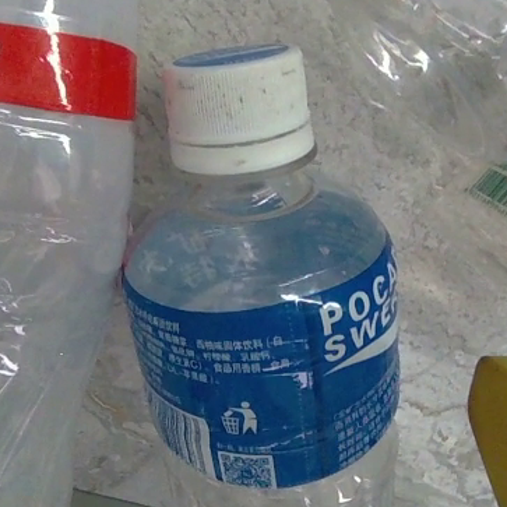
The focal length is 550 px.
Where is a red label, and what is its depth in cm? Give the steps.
Position in the image: (20, 64)
Endpoints: (18, 104), (31, 27)
Apparent size = √((31 - 18)² + (104 - 27)²) = 78 px
Actual size ≈ 1.4 cm
Distance from the camera = focal length · actual size / apparent size = 550 · 1.4 / 78 = 9.9 cm
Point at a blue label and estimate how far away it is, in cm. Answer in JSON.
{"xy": [271, 395], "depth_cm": 10.7}
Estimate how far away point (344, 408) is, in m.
0.112
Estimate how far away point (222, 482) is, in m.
0.119
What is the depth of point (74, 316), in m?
0.114
